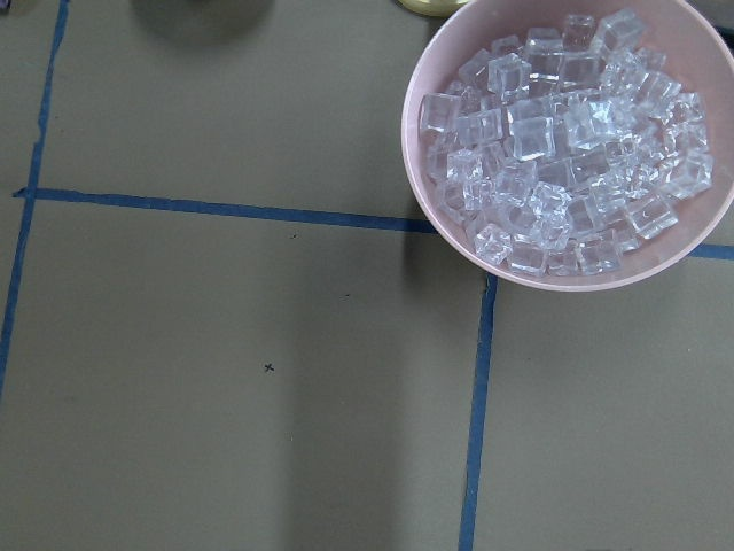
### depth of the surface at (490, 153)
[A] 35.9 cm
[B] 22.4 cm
A

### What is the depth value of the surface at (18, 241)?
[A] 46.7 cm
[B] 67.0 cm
A

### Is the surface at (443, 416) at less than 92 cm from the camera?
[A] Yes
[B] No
A

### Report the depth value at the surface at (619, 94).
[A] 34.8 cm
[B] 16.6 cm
A

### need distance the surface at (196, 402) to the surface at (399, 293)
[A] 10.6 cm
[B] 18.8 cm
B

